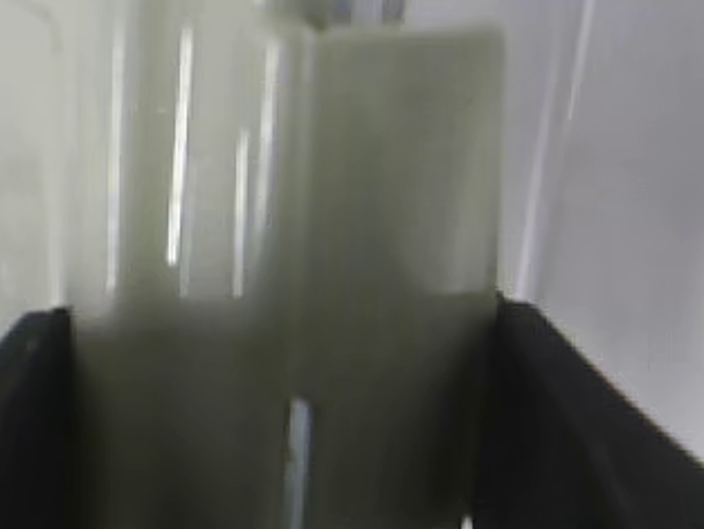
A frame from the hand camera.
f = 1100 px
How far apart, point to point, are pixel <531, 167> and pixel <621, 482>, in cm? 11.6 cm
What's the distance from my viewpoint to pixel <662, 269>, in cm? 17.5 cm
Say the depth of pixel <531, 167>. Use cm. 19.7 cm
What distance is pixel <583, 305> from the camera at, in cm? 19.0 cm
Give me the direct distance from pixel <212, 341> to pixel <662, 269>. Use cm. 9.8 cm
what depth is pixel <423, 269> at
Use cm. 9.9 cm
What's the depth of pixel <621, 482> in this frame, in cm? 8.6 cm
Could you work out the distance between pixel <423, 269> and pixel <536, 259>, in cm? 10.4 cm
